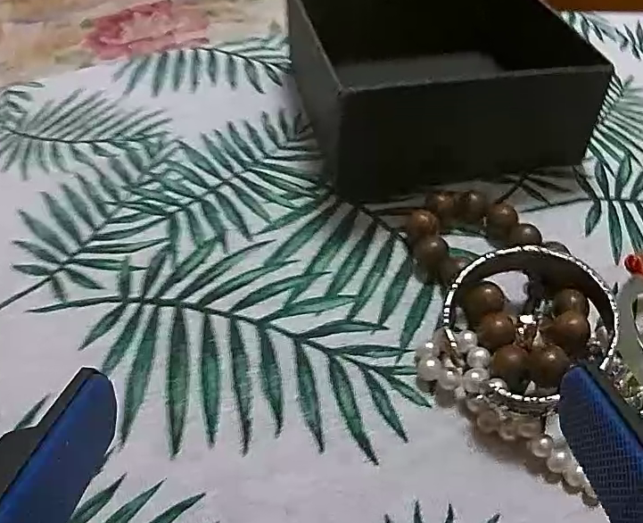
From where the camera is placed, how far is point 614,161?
250 mm

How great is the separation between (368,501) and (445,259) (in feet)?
0.310

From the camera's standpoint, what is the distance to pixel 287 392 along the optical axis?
0.178m

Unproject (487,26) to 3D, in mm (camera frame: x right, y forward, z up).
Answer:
(101, 301, 142)

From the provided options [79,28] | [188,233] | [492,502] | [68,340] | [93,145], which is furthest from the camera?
[79,28]

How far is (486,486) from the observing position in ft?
0.508

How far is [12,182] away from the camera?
0.248 metres

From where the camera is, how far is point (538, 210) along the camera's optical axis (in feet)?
0.752

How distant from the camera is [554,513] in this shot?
14.7 centimetres

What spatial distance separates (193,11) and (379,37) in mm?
878

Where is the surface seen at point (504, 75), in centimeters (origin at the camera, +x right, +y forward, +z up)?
(7.1, 19.7, 7.2)

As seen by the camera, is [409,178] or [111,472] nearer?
[111,472]

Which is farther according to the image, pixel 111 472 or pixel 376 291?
pixel 376 291

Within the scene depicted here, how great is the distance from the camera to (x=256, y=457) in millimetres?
164

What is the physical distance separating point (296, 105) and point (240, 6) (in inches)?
34.76

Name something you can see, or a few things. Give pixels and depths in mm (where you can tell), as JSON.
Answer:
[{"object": "floral quilt", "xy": [126, 19], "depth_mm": 1026}, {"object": "silver bangle", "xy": [526, 286]}]

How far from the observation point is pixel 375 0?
28.4 centimetres

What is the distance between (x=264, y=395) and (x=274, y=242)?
68mm
